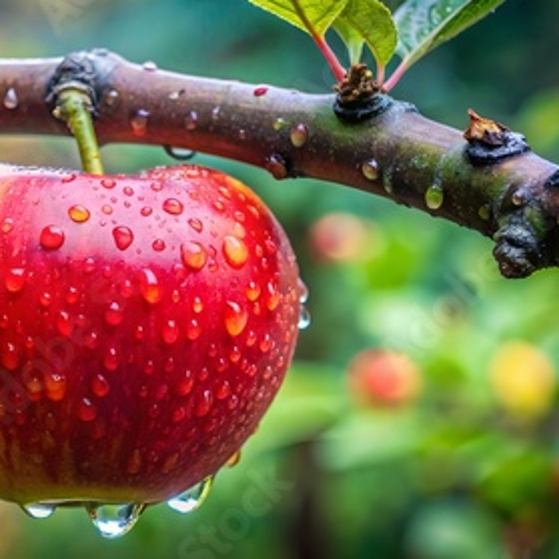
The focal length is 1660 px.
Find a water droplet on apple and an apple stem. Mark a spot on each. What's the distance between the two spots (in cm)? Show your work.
Water droplet on apple: pixel (115, 517), depth ≈ 32.2 cm
Apple stem: pixel (81, 127), depth ≈ 30.5 cm
Offset in the image plane ≈ 7.5 cm
Depth offset = 32.2 − 30.5 = 1.7 cm
Distance = √(offset in the image plane² + depth offset²) = √(7.5² + 1.7²) = 7.7 cm
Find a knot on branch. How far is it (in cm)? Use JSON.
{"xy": [517, 247], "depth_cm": 26.0}
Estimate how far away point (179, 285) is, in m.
0.293
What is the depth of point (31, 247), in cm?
29.1
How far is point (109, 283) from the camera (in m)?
0.290
